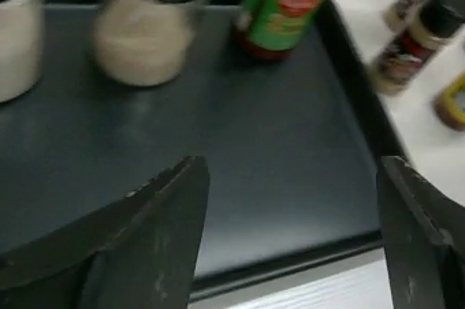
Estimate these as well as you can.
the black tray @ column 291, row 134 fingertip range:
0.25 m
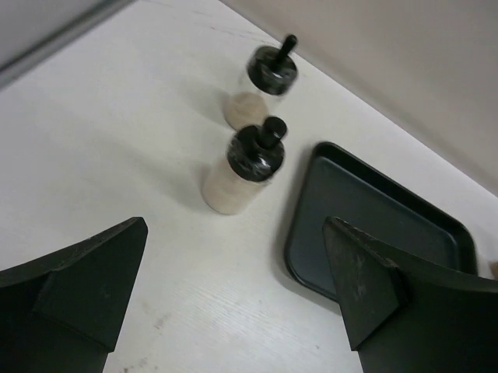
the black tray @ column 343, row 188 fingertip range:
0.37 m
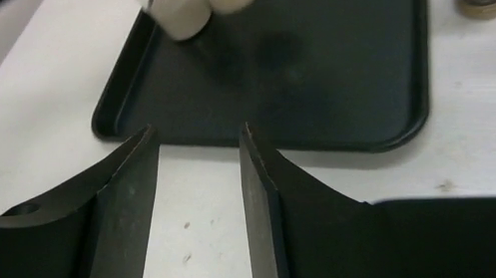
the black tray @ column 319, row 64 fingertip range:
0.24 m
